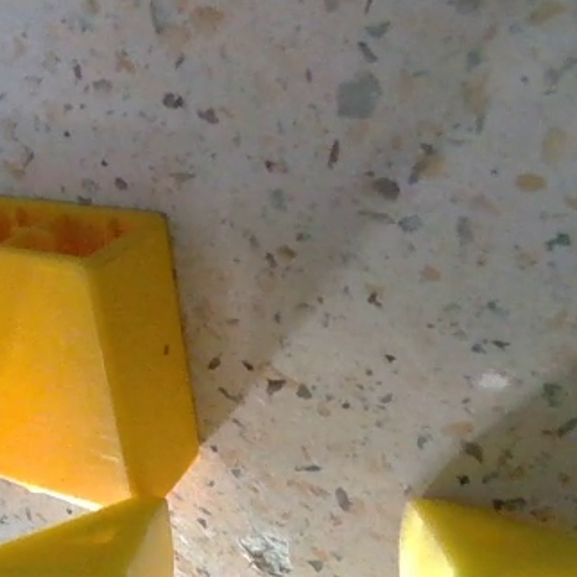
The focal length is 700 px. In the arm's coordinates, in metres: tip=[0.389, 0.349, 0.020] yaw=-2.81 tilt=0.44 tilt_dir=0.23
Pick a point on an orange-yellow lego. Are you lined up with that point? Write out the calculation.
Orange-yellow lego: at (49, 300)
Where the gripper would land: (306, 500)
Error right in the picture ~ -0.027 m
Error up in the picture ~ 0.033 m
Picture right, in the arm's axes = (cos(yaw), sin(yaw)) = (cos(-2.81), sin(-2.81)) = (-0.946, -0.326)
Picture up, in the arm's axes = (-sin(yaw), cos(yaw)) = (0.326, -0.946)
Move = error right * picture right + error up * picture up = -0.027 * (-0.946, -0.326) + 0.033 * (0.326, -0.946) = (0.036, -0.022) m
New position = tip + move = (0.389, 0.349) + (0.036, -0.022) = (0.425, 0.327) m
Distance to move = sqrt(0.036**2 + (-0.022)**2) = 0.042 m
Lined up (within 0.02 m)? 0.042 >= 0.02, so no
